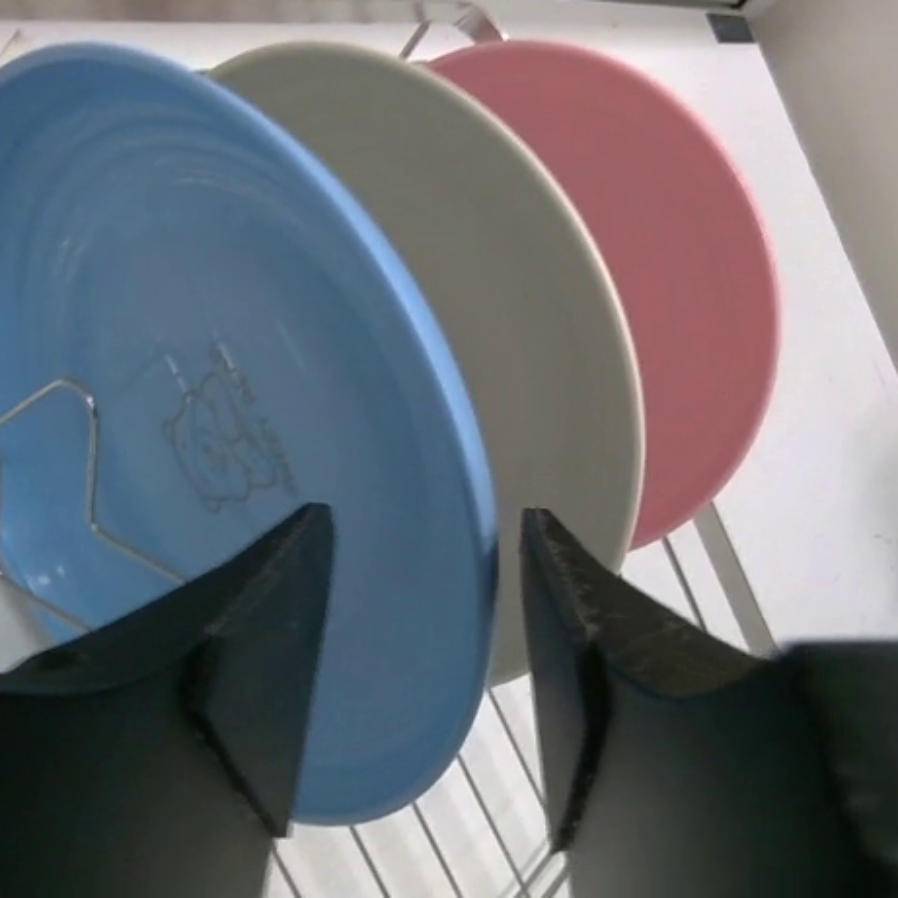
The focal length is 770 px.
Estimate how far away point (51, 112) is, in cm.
17.2
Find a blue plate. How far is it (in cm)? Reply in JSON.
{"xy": [135, 240], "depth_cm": 18.7}
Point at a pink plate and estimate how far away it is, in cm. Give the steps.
Position in the image: (663, 201)
Endpoints: (552, 44), (733, 470)
Apparent size = sqrt((733 - 552)^2 + (470 - 44)^2) = 463 px
True size ≈ 15.6 cm
Distance from the camera = focal length * true size / apparent size = 770 * 15.6 / 463 = 25.9 cm
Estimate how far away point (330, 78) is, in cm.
19.4
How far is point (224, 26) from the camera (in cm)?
38.0
